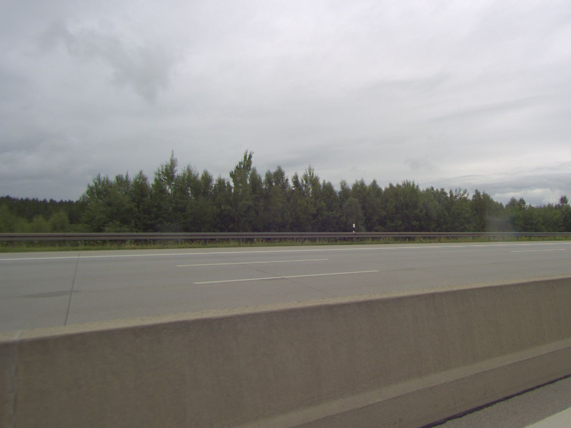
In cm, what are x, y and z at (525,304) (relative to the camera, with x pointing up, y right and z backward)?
(-84, 232, -349)

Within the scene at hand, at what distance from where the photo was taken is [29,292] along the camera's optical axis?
8.29 metres

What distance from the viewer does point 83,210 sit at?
4885 centimetres

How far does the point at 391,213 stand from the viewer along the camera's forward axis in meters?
69.2

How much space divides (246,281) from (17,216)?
4931 centimetres

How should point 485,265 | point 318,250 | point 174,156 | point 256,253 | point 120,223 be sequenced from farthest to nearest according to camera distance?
point 174,156, point 120,223, point 318,250, point 256,253, point 485,265

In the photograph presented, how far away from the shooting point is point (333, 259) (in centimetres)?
1466

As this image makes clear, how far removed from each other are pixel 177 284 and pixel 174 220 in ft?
150

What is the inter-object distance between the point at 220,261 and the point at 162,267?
2.15 metres

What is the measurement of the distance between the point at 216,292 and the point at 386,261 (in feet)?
25.6

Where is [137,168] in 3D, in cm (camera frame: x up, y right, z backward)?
(586, -1969, -5276)

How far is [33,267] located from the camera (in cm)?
1183

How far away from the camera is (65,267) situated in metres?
11.8

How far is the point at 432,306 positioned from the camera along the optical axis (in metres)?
2.95

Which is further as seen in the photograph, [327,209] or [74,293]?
[327,209]

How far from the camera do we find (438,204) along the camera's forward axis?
241 ft

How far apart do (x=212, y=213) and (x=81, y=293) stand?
152 feet

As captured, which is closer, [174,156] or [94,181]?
[94,181]

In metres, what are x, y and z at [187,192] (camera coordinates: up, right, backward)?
(2.96, -14.02, -56.12)

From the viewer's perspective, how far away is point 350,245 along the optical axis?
21.5 m

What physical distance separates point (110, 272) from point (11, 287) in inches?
95.1

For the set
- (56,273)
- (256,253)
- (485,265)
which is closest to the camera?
(56,273)

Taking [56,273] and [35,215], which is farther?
[35,215]
